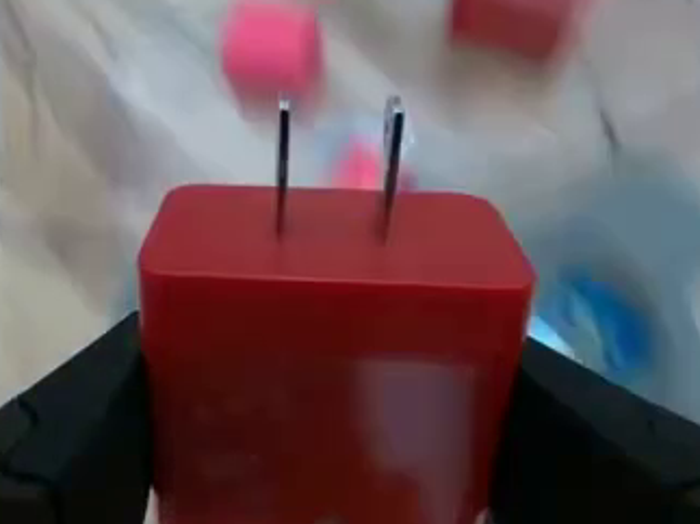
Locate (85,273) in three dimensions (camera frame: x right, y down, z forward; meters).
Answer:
(-0.125, 0.006, 0.316)

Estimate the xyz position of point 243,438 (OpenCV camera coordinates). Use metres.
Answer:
(-0.013, 0.022, 0.086)

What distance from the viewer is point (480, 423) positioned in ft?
0.287

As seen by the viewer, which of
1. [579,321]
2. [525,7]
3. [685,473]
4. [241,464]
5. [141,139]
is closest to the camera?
[685,473]

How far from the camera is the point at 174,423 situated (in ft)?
0.278

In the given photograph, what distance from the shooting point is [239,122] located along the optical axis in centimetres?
33.8

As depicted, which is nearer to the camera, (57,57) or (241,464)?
(241,464)

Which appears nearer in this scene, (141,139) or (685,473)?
(685,473)

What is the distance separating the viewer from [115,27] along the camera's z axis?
0.355 meters

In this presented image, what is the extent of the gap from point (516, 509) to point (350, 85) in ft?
0.913

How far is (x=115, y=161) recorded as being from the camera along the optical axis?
1.092 ft

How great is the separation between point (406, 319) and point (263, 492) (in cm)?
3.0

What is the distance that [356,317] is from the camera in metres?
0.079

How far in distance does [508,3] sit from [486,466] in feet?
0.854

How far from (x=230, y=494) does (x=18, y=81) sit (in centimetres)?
32.9

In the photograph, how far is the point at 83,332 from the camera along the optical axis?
30.9 centimetres

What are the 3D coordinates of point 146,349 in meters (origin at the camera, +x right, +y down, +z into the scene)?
(-0.025, 0.011, 0.082)

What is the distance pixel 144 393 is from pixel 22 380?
0.252 metres

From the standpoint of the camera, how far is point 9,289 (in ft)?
1.032

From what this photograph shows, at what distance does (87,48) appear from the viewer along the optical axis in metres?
0.352

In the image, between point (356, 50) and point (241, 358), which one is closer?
point (241, 358)

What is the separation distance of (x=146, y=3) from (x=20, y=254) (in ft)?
0.494

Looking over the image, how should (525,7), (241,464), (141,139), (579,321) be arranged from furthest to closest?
1. (141,139)
2. (525,7)
3. (579,321)
4. (241,464)
